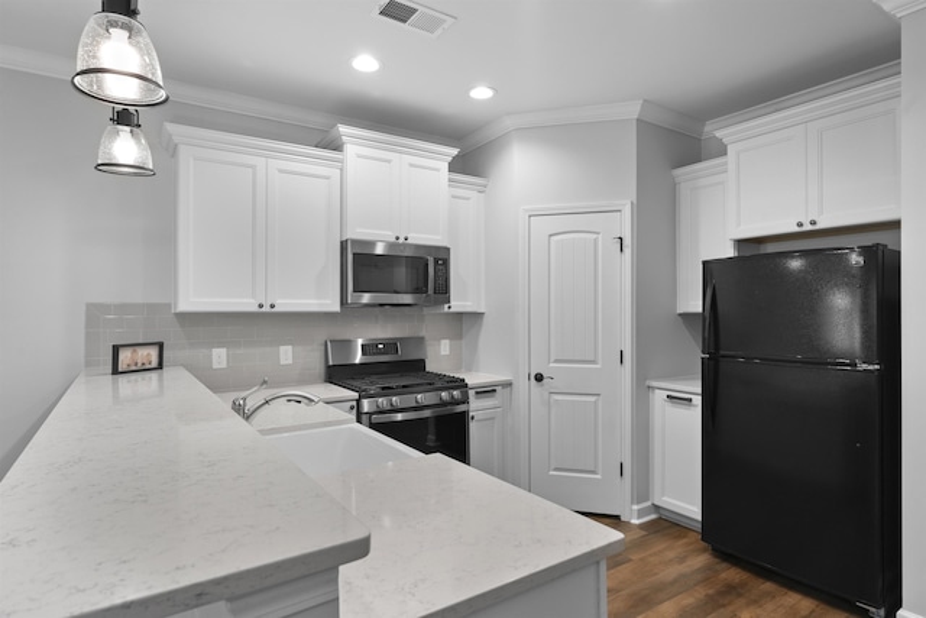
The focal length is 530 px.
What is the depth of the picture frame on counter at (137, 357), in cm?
281.1
